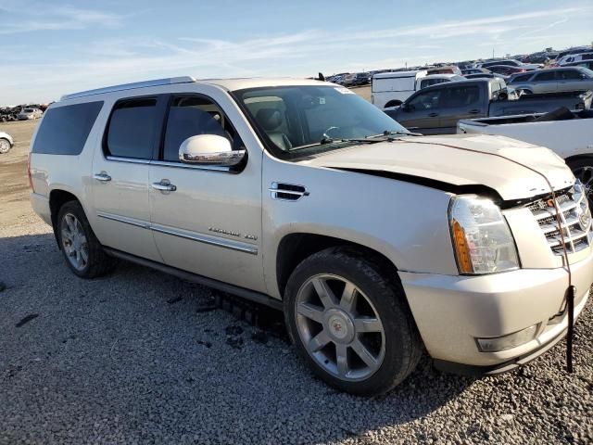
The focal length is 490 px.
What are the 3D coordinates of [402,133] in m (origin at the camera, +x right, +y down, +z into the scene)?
(0.84, -0.70, 3.88)

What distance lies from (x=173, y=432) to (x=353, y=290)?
4.06 ft

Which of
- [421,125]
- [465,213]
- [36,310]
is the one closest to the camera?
[465,213]

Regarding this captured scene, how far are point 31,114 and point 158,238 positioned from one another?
180 feet

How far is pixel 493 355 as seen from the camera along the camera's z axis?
2.37 m

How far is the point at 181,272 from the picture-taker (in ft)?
12.9

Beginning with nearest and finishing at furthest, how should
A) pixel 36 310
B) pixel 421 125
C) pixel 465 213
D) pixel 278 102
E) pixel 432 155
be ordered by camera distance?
1. pixel 465 213
2. pixel 432 155
3. pixel 278 102
4. pixel 36 310
5. pixel 421 125

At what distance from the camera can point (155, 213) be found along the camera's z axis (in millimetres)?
3855

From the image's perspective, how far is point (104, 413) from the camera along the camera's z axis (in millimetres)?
2838

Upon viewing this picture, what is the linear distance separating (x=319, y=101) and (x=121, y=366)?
243 centimetres

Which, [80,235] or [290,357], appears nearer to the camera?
[290,357]

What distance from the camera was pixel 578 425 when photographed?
2.45 m

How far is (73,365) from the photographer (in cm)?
342

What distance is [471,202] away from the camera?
7.70 ft

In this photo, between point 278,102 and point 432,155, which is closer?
point 432,155

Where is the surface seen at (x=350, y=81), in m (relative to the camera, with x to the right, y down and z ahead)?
(6.68, -17.43, 60.59)

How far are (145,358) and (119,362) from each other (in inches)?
6.8

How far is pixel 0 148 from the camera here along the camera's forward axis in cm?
2208

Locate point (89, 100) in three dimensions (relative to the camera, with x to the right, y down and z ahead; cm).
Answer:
(-203, -119, 482)

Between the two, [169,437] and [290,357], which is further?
[290,357]

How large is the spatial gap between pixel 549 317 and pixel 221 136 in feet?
7.25

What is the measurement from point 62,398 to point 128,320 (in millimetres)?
1105

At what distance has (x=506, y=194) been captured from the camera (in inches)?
94.3
